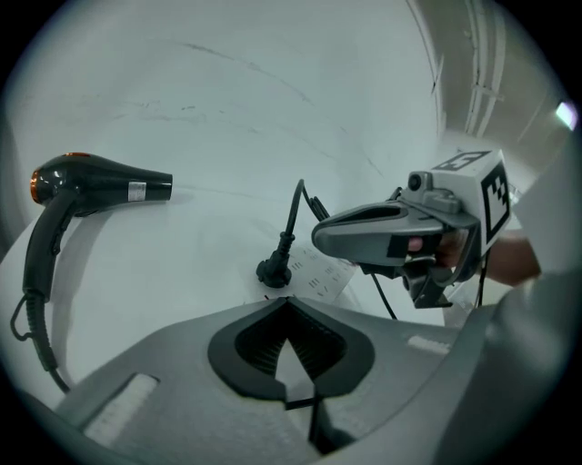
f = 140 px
Prompt: Is the distance from the camera to the spot at <343, 152> smaller than the distance from the camera to the spot at <376, 213>? (yes/no)
Response: No.

Prompt: Is the distance from the camera to the spot at <215, 264> smaller than the distance from the camera to the spot at <251, 206>? (yes/no)
Response: Yes.

Prompt: Is the distance from the camera to the spot at <244, 209> smaller than the distance from the camera to the spot at <345, 248>? (yes/no)
Response: No.

Prompt: Quick one: depth of the spot at <307, 232>? Report lengths in inches.
Response: 12 inches.

Prompt: How far is the spot at <251, 206> to the spot at <345, 248>? Report lengths in inches.
Response: 11 inches.

